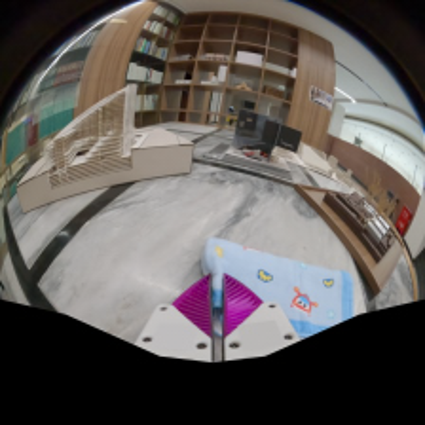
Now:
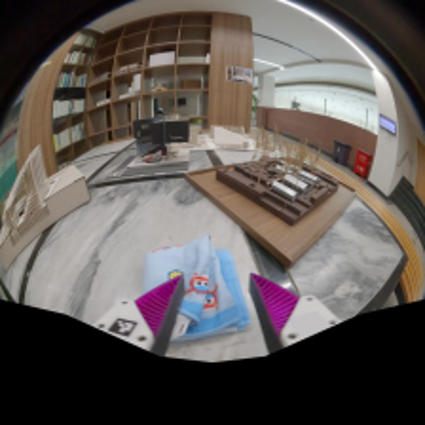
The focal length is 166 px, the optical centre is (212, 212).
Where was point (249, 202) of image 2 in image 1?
[352, 232]
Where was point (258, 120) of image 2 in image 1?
[323, 146]
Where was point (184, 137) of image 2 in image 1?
[294, 147]
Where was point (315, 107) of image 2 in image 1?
[375, 149]
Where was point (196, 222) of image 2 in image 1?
[321, 239]
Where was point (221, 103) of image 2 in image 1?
[300, 120]
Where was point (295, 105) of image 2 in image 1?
[357, 141]
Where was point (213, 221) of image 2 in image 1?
[332, 242]
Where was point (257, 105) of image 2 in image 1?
[325, 131]
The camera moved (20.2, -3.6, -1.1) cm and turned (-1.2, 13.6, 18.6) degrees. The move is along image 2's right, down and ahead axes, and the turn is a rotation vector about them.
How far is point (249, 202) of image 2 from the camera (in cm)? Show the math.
In image 1: (352, 232)
Lens distortion: too large to triangulate
Depth ≈ 42.7 cm
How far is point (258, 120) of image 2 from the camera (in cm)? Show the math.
In image 1: (323, 146)
Lens distortion: too large to triangulate
Depth ≈ 574.7 cm
